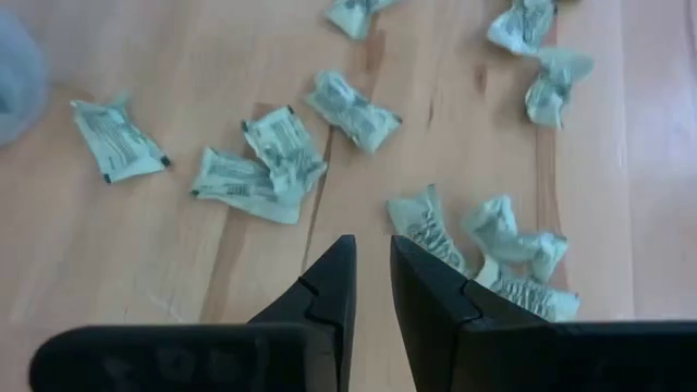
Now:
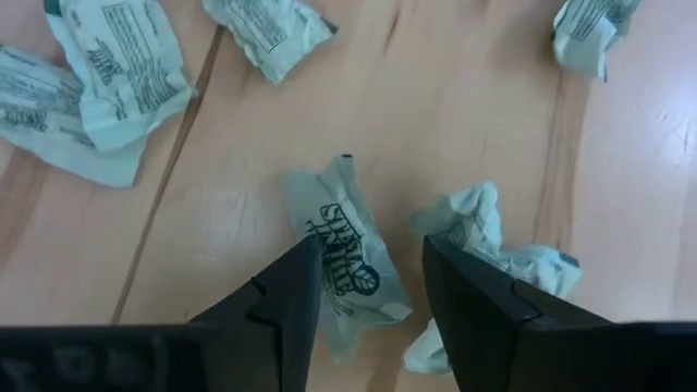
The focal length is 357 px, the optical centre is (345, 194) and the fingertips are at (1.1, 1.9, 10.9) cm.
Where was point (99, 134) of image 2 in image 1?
[283, 194]
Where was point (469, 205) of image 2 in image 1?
[496, 208]
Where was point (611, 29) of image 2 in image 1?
[559, 100]
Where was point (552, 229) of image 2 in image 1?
[547, 220]
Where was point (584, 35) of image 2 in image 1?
[544, 105]
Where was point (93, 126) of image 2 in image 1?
[278, 190]
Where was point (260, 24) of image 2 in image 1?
[360, 123]
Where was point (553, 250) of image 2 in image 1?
[549, 232]
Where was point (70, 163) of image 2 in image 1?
[264, 213]
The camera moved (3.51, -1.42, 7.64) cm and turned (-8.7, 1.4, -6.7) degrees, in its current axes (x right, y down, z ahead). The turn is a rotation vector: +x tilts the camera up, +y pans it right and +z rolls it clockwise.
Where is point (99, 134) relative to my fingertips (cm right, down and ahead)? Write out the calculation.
Match in image 1: (283, 194)
Lens distortion: small
With the camera's turn undone = (283, 194) rotated by (8.7, -1.4, 6.7) degrees = (277, 131)
Parallax in x = 277 - 99 = 178 px
Pixels from centre = 277 - 345 = -68 px
Depth = (focal length * move right - pixels from centre * move ahead) / parallax = (357 * 3.51 - (-68) * 7.64) / 178 = (1253.07 - (-519.52)) / 178 = 1772.59 / 178 = 10.0 cm
Right of the camera = (x - centre x) * depth / focal length = (99 - 345) * 10.0 / 357 = -6.9 cm
Down from the camera = (y - centre y) * depth / focal length = (134 - 194) * 10.0 / 357 = -1.7 cm
Offset = (right, down, depth) - fingertips = (-6.9, -1.7, 10.0) - (1.1, 1.9, 10.9) = (-8.0, -3.6, -0.9) cm
Would the fingertips close on that exact spot? no
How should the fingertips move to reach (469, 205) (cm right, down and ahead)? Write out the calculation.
Match in image 1: (496, 208)
Lens distortion: small
With the camera's turn undone = (496, 208) rotated by (8.7, -1.4, 6.7) degrees = (487, 171)
Parallax in y = 171 - 205 = -34 px
Pixels from centre = 171 - 194 = -23 px
Depth = (focal length * move down - pixels from centre * move ahead) / parallax = (357 * (-1.42) - (-23) * 7.64) / (-34) = (-506.94 - (-175.72)) / (-34) = -331.22 / (-34) = 9.7 cm
Right of the camera = (x - centre x) * depth / focal length = (469 - 345) * 9.7 / 357 = 3.4 cm
Down from the camera = (y - centre y) * depth / focal length = (205 - 194) * 9.7 / 357 = 0.3 cm
Offset = (right, down, depth) - fingertips = (3.4, 0.3, 9.7) - (1.1, 1.9, 10.9) = (2.3, -1.6, -1.2) cm
Would the fingertips close on that exact spot? no
